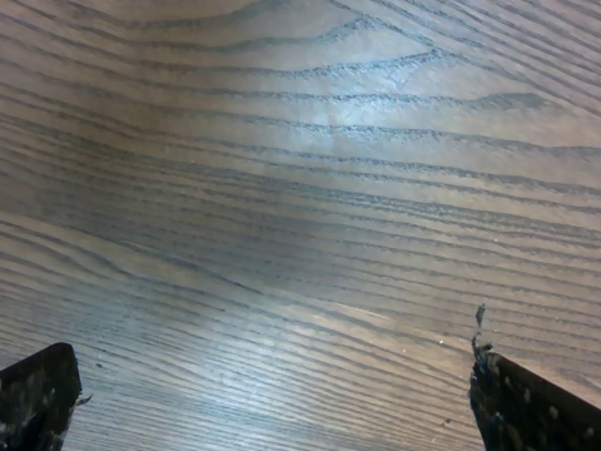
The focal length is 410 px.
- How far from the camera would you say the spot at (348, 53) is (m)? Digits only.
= 0.165
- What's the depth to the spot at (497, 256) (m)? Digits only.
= 0.201
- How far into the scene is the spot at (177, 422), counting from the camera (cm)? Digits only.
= 20.8
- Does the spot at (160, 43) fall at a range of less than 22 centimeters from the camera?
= Yes
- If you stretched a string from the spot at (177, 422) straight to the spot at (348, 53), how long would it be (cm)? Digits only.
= 19.7
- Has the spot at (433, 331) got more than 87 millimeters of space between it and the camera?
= Yes
